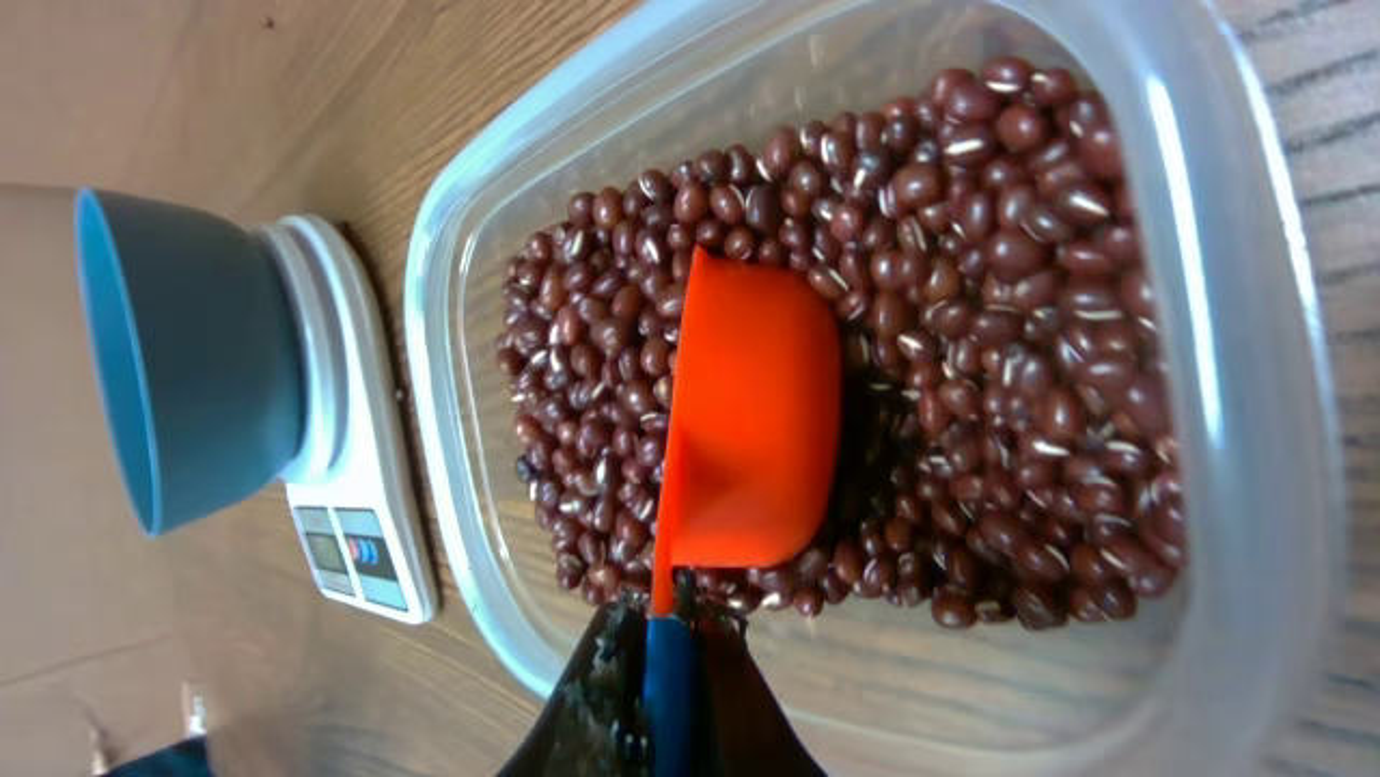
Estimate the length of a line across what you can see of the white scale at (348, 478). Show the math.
Physical size ≈ 21.4 cm
Edge pixels: (298, 217), (373, 611)
Apparent size = √((373 − 298)² + (611 − 217)²) = 401 px
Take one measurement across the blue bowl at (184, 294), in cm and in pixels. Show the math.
Physical size ≈ 14.0 cm
Edge pixels: (166, 204), (228, 504)
Apparent size = √((228 − 166)² + (504 − 204)²) = 306 px
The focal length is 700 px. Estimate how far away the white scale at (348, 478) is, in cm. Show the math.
Depth = focal length × physical size ÷ apparent size = 700 × 21.4 ÷ 401 = 37.4 cm
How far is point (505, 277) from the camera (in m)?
0.166
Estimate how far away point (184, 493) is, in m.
0.303
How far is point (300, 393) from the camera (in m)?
0.335
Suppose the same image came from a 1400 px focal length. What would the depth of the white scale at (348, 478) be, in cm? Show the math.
Depth = focal length × physical size ÷ apparent size = 1400 × 21.4 ÷ 401 = 74.7 cm
